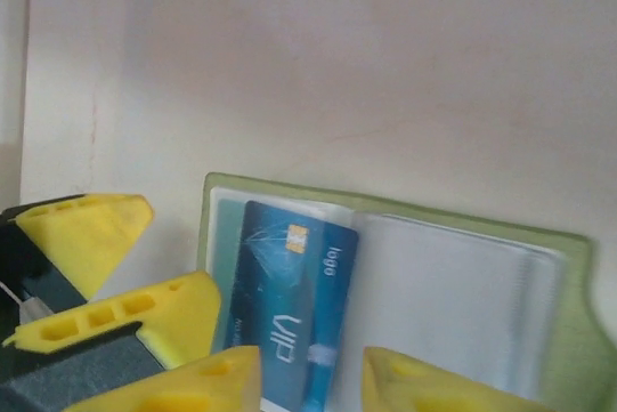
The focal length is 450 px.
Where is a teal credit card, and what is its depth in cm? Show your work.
Position in the image: (297, 258)
Opposite edges: (269, 401), (303, 215)
Size in the image = sqrt((303 - 269)^2 + (401 - 215)^2) = 189 px
Physical size ≈ 8.5 cm
Depth = focal length * physical size / size in the image = 450 * 8.5 / 189 = 20.2 cm
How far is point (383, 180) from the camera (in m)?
0.18
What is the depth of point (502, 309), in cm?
14.6
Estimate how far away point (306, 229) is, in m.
0.18
